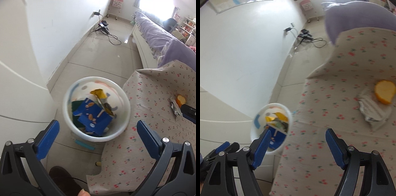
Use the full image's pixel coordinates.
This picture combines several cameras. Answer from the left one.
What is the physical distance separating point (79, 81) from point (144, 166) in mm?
303

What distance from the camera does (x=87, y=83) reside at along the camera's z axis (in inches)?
11.30

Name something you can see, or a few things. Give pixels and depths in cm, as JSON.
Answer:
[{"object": "white bin", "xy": [126, 120], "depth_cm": 23.9}, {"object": "blue box", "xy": [93, 117], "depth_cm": 26.2}, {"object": "yellow wrapper", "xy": [100, 94], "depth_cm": 26.8}]

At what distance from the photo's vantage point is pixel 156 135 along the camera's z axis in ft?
0.234

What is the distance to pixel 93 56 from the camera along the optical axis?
810 mm

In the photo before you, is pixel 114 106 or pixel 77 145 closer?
pixel 114 106

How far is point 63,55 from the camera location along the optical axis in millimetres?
586

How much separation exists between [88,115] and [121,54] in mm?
905

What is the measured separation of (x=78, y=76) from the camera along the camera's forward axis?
2.186 ft

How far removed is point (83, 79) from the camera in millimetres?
265

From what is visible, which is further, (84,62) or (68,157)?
(84,62)

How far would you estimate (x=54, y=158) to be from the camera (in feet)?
1.245

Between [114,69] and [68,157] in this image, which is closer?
[68,157]

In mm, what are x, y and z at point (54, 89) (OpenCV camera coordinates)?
(-295, -56, 573)

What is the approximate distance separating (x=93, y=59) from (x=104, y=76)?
8.08 inches

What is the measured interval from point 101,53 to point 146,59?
1.495 feet

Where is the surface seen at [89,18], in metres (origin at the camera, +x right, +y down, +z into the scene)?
(-0.096, -0.904, 0.768)

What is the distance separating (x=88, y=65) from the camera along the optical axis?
2.408 feet
